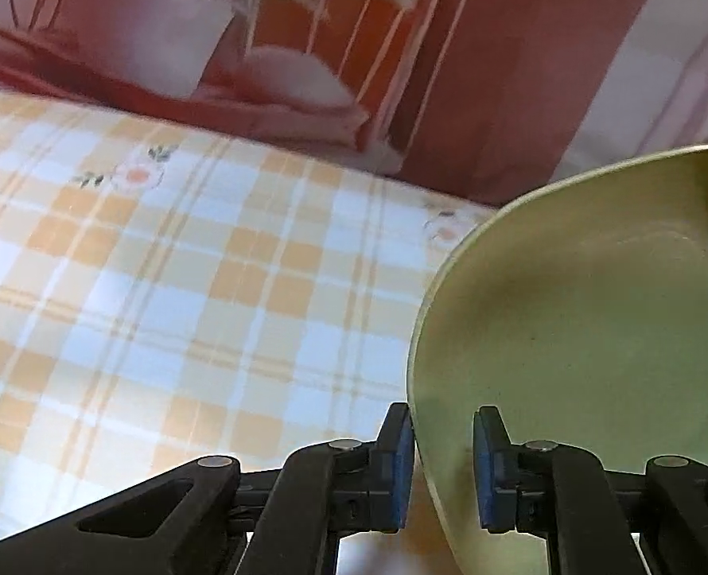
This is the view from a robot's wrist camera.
Which has the larger distance to the camera, the spot at pixel (227,209) or the spot at pixel (296,112)? Answer in a sentence.
Answer: My answer is the spot at pixel (296,112).
Which has the larger distance to the camera, the spot at pixel (254,284) or the spot at pixel (383,49)? Answer in a sentence.
Answer: My answer is the spot at pixel (383,49).
Which has the larger distance to the camera, the spot at pixel (676,320) or the spot at pixel (348,328)? Answer in a sentence.
Answer: My answer is the spot at pixel (348,328).
Need depth of the spot at pixel (68,140) from the camera. Tell me briefly.
Answer: Around 33.4 cm.
distance from the spot at pixel (68,140) to the spot at pixel (348,328)? Answer in a sentence.
Answer: I get 21.4 cm.
